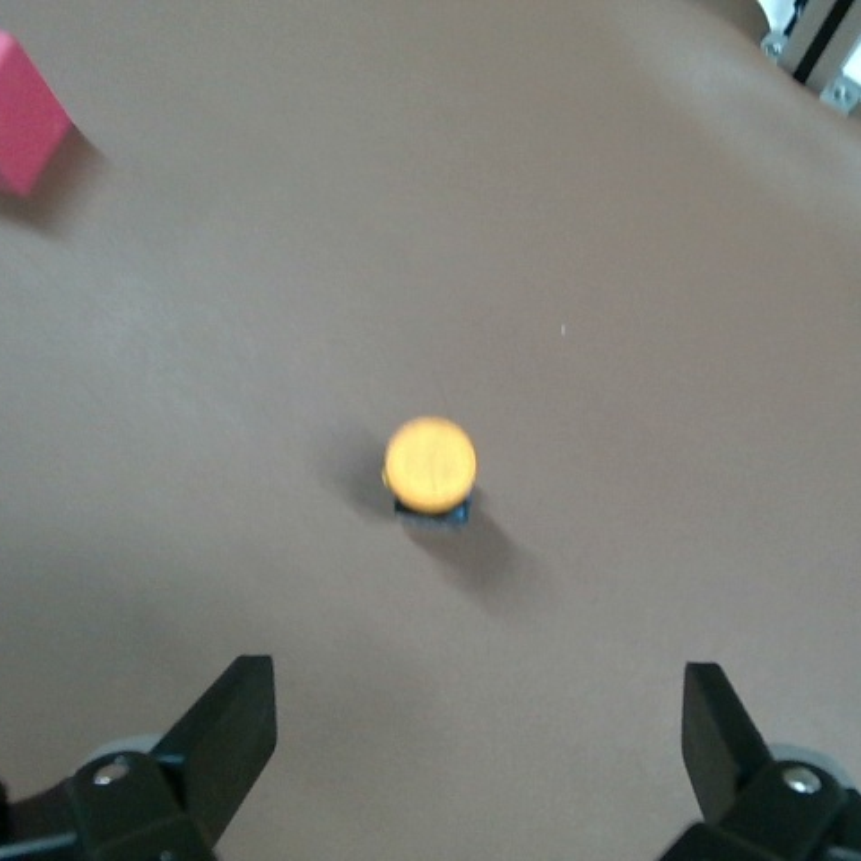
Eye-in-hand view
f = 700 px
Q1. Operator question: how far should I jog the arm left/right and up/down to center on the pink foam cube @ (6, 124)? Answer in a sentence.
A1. In its own frame, the gripper should go toward the pink foam cube @ (6, 124) by 26.4 cm to the left and 21.0 cm up.

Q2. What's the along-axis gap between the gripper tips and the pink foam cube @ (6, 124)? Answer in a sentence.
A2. In the pointing direction, the distance still to close between the jaws and the pink foam cube @ (6, 124) is 21.9 cm.

